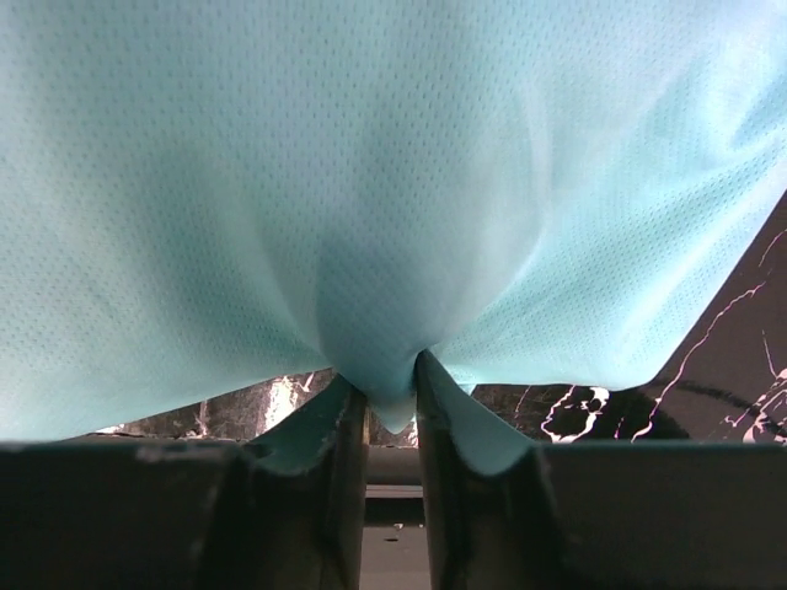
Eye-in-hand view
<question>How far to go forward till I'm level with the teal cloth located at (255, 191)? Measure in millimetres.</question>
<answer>About 6 mm.</answer>
